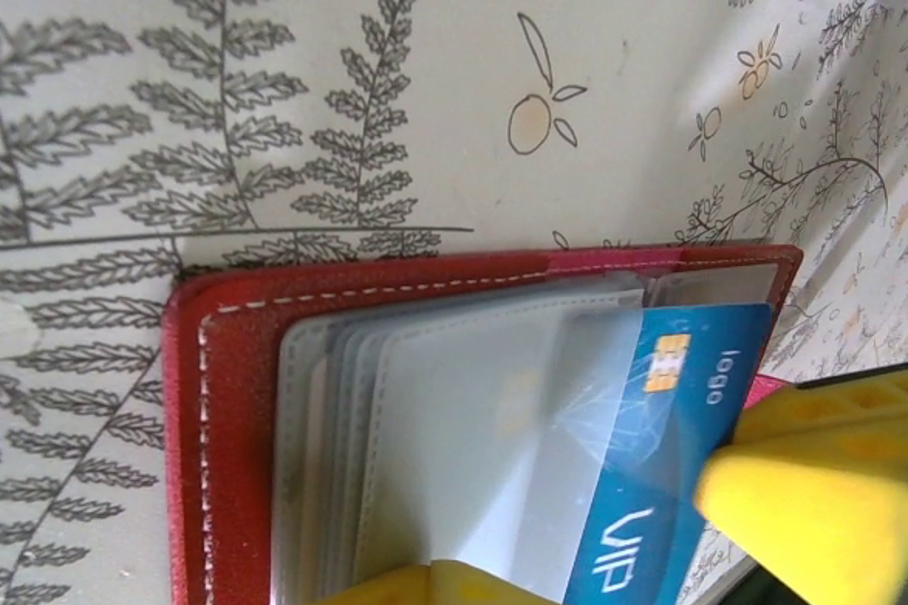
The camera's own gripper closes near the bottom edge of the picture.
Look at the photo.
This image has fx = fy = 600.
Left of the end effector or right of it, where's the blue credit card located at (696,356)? Right, as far as I can tell.
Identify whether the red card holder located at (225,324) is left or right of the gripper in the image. left
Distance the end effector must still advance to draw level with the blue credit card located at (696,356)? That'd be 33 mm.
